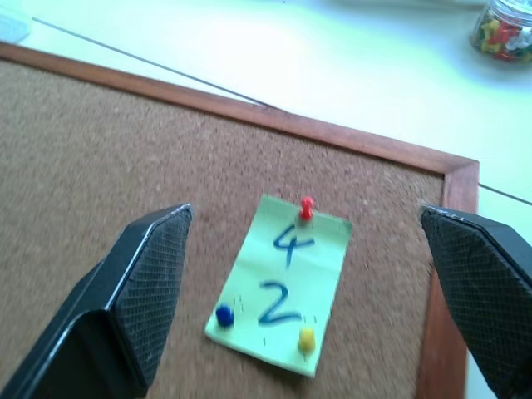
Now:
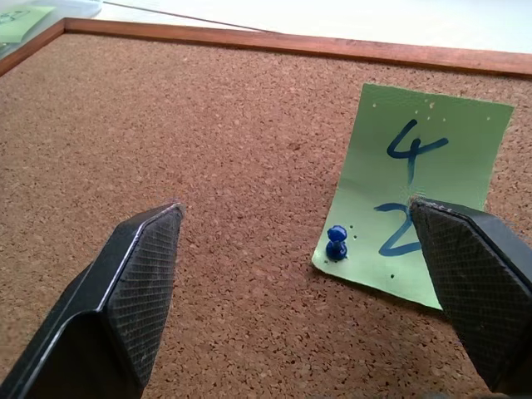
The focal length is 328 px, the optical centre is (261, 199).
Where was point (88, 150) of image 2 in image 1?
[17, 208]
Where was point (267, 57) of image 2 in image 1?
[192, 117]
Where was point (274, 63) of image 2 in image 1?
[197, 125]
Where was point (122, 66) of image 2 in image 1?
[53, 111]
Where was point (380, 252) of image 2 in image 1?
[259, 323]
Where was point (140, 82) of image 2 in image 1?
[71, 133]
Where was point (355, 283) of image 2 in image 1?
[235, 351]
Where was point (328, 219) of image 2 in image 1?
[223, 291]
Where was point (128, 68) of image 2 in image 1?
[58, 114]
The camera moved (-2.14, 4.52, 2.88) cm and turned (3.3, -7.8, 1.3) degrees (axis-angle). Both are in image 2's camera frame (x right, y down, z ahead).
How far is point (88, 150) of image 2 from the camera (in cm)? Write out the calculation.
Match in image 1: (17, 208)
Lens distortion: small
Without the rotation = (17, 208) rotated by (-3.3, 7.8, -1.3) degrees = (80, 230)
Shift in y = 230 - 150 = 80 px
Pixels from centre = 230 - 199 = 31 px
Depth = (focal length × move down - pixels from centre × move ahead) / shift = (328 × 4.52 - 31 × 2.88) / 80 = (1482.56 - 89.28) / 80 = 1393.28 / 80 = 17.4 cm
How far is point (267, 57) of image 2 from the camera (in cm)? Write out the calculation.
Match in image 1: (192, 117)
Lens distortion: small
Without the rotation = (192, 117) rotated by (-3.3, 7.8, -1.3) degrees = (237, 139)
Shift in y = 139 - 57 = 82 px
Pixels from centre = 139 - 199 = -60 px
Depth = (focal length × move down - pixels from centre × move ahead) / shift = (328 × 4.52 - (-60) × 2.88) / 82 = (1482.56 - (-172.8)) / 82 = 1655.36 / 82 = 20.2 cm
